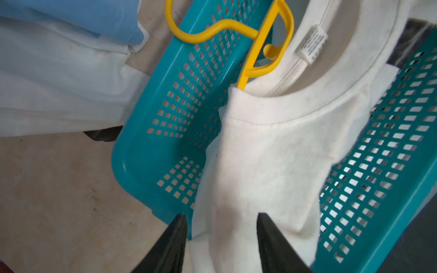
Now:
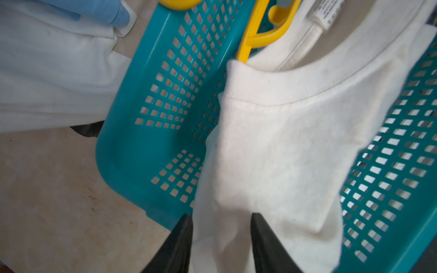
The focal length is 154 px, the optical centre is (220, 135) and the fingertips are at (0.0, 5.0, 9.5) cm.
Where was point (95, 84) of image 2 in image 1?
[107, 93]
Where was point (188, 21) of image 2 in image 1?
[197, 49]
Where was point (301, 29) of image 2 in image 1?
[290, 62]
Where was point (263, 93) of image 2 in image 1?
[257, 114]
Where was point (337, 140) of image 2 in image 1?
[315, 156]
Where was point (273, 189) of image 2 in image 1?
[263, 194]
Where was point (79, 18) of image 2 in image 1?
[99, 36]
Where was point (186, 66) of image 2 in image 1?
[192, 84]
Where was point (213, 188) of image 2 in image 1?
[212, 192]
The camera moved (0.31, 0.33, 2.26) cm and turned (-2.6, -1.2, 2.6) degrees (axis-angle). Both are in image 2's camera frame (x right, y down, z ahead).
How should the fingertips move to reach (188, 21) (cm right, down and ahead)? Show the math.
In image 1: (197, 49)
Lens distortion: small
Corrected for the turn = (197, 49) rotated by (2.6, 1.2, -2.6) degrees = (196, 41)
Disparity in y = 41 − 21 = 20 px
Pixels from centre = 41 − 135 = -94 px
Depth = (focal length × move down − pixels from centre × move ahead) / disparity = (154 × 0.33 − (-94) × 2.26) / 20 = (50.82 − (-212.44)) / 20 = 263.26 / 20 = 13.2 cm
Right of the camera ≈ -2.8 cm
Down from the camera ≈ -9.2 cm
From the fingertips = (right, down, depth) − fingertips = (-2.8, -9.2, 13.2) − (0.0, 5.0, 9.5) = (-2.8, -14.2, 3.7) cm
Would the fingertips close on that exact spot? no
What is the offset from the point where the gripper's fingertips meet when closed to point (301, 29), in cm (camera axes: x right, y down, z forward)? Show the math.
In image 1: (290, 62)
Lens distortion: small
Corrected for the turn = (290, 62) rotated by (2.6, 1.2, -2.6) degrees = (292, 49)
Disparity in y = 49 − 29 = 20 px
Pixels from centre = 49 − 135 = -86 px
Depth = (focal length × move down − pixels from centre × move ahead) / disparity = (154 × 0.33 − (-86) × 2.26) / 20 = (50.82 − (-194.36)) / 20 = 245.18 / 20 = 12.3 cm
Right of the camera ≈ 6.5 cm
Down from the camera ≈ -8.0 cm
From the fingertips = (right, down, depth) − fingertips = (6.5, -8.0, 12.3) − (0.0, 5.0, 9.5) = (6.5, -13.0, 2.8) cm
Would the fingertips close on that exact spot? no
